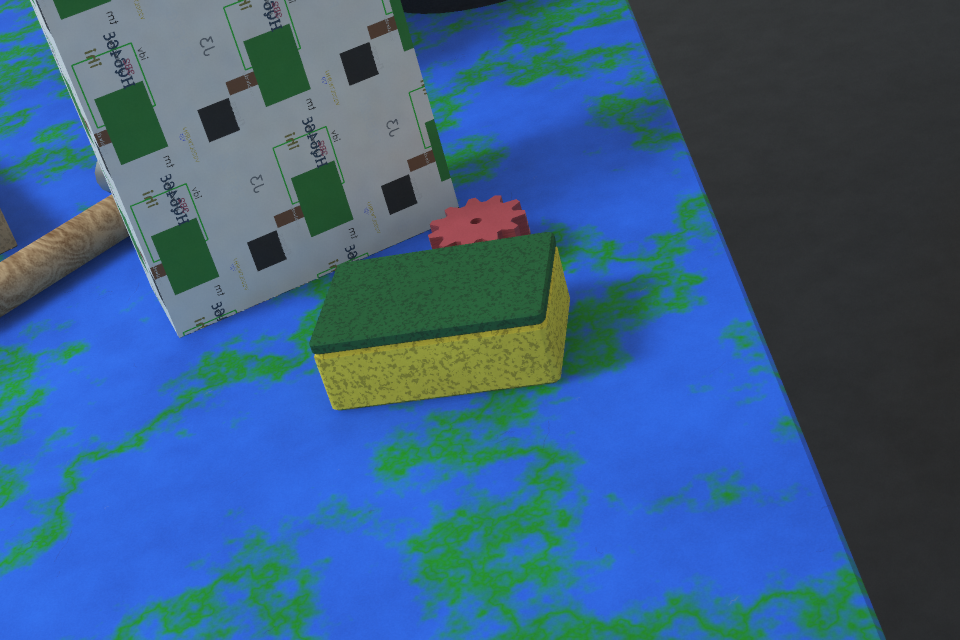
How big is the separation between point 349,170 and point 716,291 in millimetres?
193

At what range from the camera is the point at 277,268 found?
735 mm

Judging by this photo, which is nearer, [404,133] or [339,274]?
[339,274]

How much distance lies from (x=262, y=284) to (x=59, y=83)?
429mm

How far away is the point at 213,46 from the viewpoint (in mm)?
676

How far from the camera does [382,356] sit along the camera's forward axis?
62.4 cm

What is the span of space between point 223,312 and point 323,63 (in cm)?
13.2

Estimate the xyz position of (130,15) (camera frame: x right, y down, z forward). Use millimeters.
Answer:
(-153, -133, 656)

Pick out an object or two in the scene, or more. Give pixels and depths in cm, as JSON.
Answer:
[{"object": "sponge", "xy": [443, 323], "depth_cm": 61.3}]

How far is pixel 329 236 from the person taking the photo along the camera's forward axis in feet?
2.43

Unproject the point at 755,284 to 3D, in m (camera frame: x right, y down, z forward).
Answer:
(0.371, -0.048, 2.017)

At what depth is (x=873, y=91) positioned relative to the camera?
239.8 cm

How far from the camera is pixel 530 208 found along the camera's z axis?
0.76 metres

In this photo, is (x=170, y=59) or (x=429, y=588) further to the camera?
(x=170, y=59)

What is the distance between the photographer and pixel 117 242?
0.83 metres

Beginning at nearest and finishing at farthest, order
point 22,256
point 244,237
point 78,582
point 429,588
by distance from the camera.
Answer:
point 429,588 < point 78,582 < point 244,237 < point 22,256

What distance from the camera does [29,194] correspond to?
926mm

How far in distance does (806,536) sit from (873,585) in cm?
105.7
